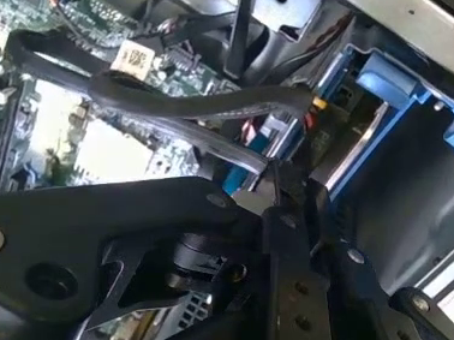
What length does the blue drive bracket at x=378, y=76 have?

1.6 cm

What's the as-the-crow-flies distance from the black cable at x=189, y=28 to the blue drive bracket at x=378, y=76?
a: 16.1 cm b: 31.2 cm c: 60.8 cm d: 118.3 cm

a

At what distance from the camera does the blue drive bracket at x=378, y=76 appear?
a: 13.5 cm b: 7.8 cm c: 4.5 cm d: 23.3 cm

a

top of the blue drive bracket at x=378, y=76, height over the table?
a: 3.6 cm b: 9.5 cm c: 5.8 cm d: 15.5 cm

d

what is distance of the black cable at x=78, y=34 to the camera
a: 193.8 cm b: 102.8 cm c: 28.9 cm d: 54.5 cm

c

